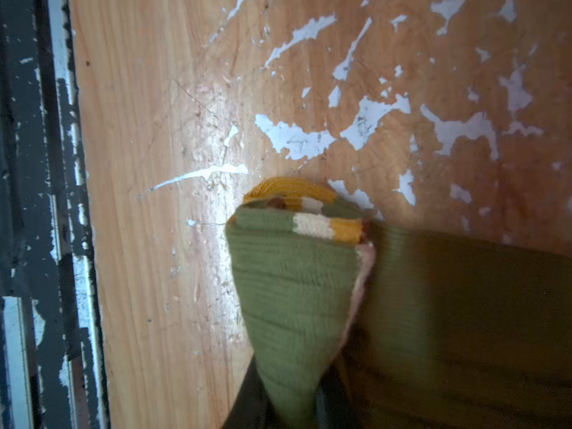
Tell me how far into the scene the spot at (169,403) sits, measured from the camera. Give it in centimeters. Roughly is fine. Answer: About 13 centimeters.
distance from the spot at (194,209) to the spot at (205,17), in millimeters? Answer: Around 90 millimeters.
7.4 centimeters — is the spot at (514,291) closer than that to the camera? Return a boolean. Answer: False
